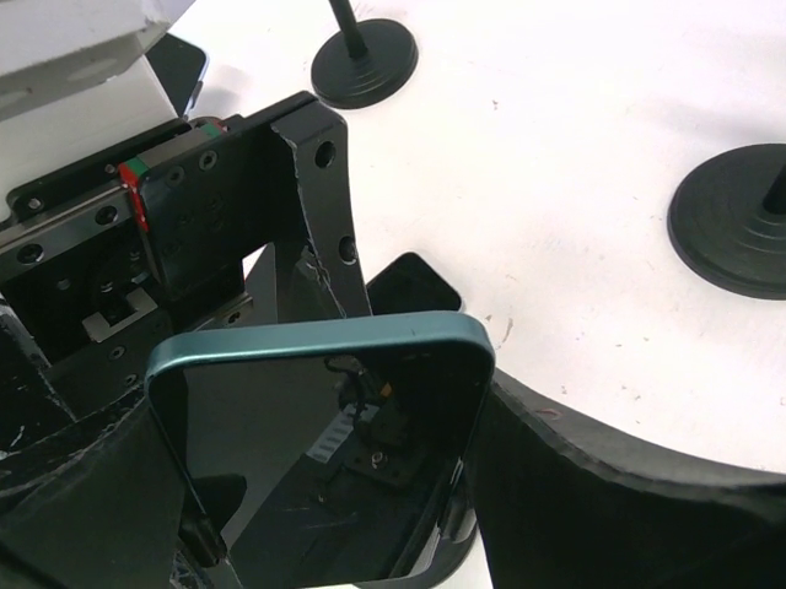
Quick one: lateral offset from the jaws to the phone at (316, 414) (meters)? Answer: left 0.002 m
